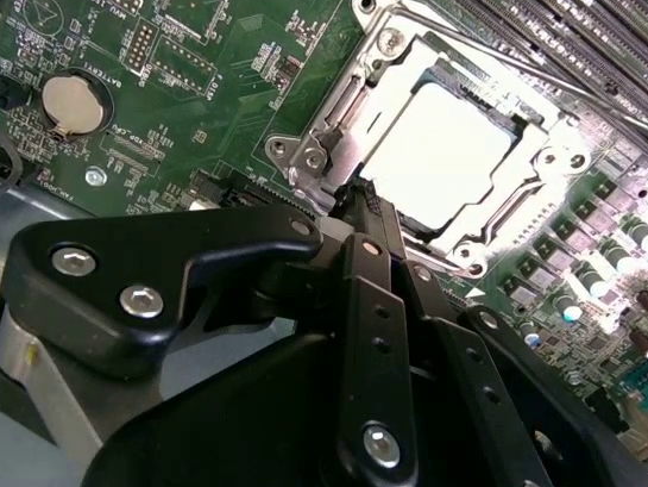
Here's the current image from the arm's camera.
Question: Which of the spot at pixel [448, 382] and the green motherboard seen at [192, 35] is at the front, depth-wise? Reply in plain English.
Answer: Checking the spot at pixel [448, 382] against the green motherboard seen at [192, 35], the one with less depth is the spot at pixel [448, 382].

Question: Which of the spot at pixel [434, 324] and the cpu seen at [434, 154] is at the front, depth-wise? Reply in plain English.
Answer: Checking the spot at pixel [434, 324] against the cpu seen at [434, 154], the one with less depth is the spot at pixel [434, 324].

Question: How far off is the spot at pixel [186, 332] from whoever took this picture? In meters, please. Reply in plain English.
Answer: The spot at pixel [186, 332] appears at a camera distance of 0.096 meters.

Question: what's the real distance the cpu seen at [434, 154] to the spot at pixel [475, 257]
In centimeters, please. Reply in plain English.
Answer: The straight-line distance between the cpu seen at [434, 154] and the spot at pixel [475, 257] is 4.9 centimeters.

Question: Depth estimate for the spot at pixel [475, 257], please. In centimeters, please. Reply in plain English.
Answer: The camera sees the spot at pixel [475, 257] at a depth of 18.8 centimeters.

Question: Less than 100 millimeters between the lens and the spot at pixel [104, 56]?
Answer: nope

